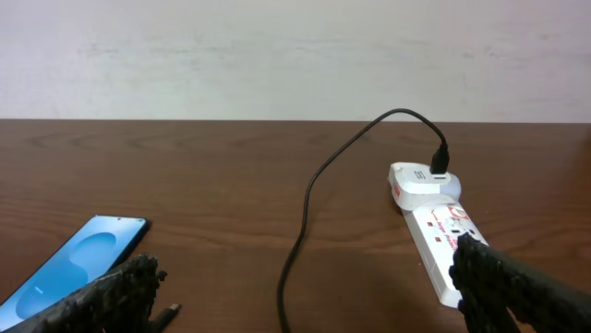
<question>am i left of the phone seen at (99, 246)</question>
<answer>no</answer>
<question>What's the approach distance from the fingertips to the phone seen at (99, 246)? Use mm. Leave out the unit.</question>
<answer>178</answer>
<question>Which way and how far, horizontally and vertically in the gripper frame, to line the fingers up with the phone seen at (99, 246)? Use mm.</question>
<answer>left 207, down 138</answer>
